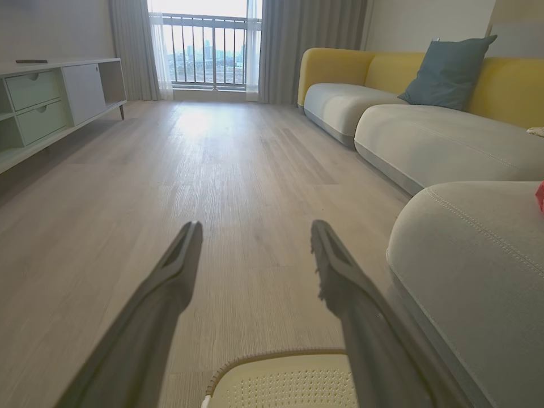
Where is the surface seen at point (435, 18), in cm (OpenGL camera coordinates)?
(138.7, 157.2, -229.7)

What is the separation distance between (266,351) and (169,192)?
0.866 metres

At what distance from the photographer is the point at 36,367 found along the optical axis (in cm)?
55.4

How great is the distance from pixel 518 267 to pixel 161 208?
43.24 inches

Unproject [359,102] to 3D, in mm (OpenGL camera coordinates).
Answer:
(582, 677, -1855)

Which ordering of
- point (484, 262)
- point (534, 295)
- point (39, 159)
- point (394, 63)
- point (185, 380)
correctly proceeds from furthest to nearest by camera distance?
point (394, 63) > point (39, 159) > point (185, 380) > point (484, 262) > point (534, 295)

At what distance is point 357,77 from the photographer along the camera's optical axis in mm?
2783

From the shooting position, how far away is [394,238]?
2.362 ft

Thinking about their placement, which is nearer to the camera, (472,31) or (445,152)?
(445,152)

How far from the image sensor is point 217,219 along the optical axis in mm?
1091

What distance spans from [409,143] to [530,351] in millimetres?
1066

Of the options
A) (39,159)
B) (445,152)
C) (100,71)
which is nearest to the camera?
(445,152)

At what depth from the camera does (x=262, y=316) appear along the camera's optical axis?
0.708 m

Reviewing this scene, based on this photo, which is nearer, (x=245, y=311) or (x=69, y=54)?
(x=245, y=311)

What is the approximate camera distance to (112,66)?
2045mm

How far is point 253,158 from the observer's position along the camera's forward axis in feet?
5.668

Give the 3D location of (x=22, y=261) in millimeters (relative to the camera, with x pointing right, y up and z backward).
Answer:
(-768, -178, -817)

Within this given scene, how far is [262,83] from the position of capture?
11.660ft

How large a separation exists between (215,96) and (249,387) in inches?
140.01

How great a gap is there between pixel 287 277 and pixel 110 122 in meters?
2.252

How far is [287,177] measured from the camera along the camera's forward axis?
1495mm

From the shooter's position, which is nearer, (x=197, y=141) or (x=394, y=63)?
(x=197, y=141)

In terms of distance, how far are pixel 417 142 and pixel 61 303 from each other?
4.637 ft
